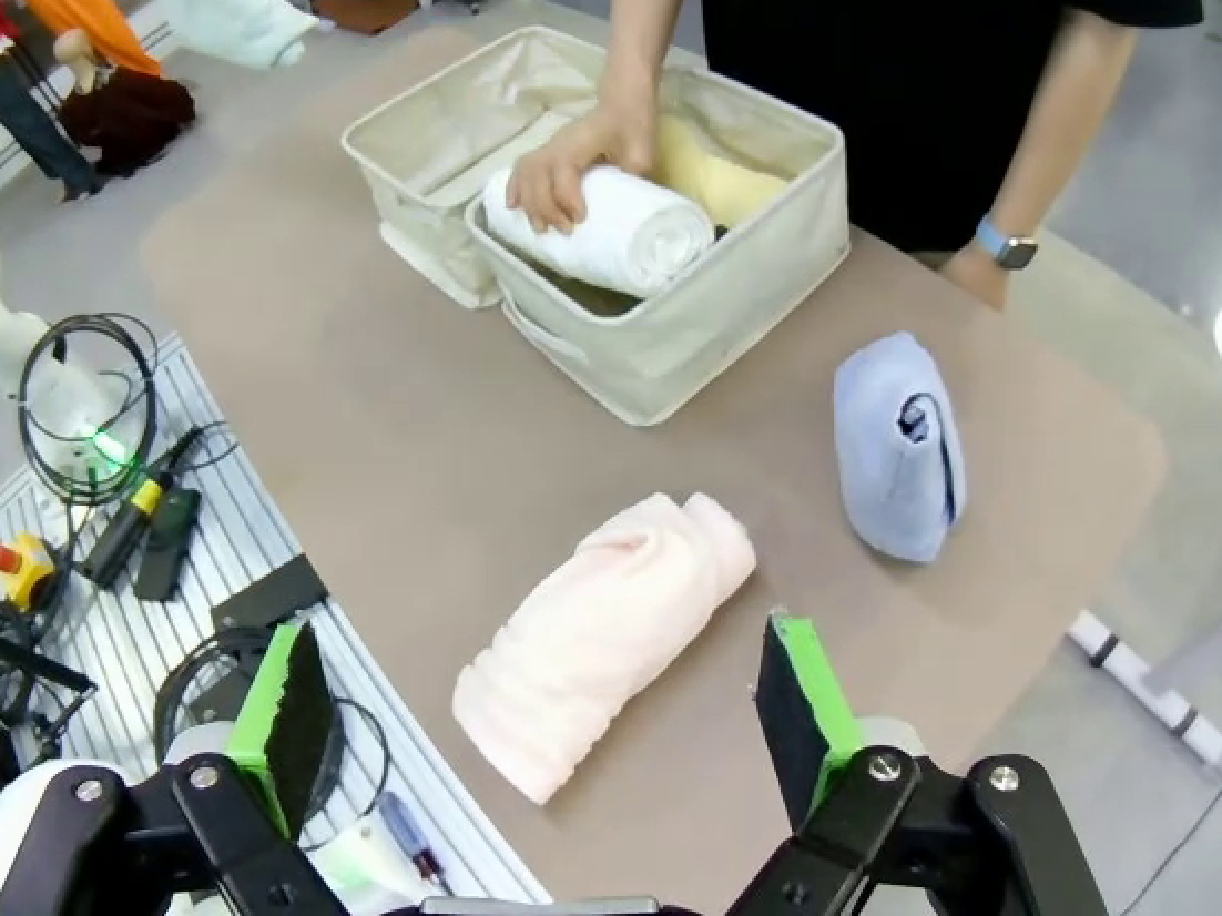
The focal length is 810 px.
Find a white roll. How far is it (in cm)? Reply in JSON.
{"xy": [642, 233], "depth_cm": 59.7}
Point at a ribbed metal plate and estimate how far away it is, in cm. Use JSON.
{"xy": [123, 639], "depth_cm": 86.7}
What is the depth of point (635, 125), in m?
0.665
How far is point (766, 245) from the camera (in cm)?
61.5
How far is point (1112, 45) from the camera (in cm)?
49.4
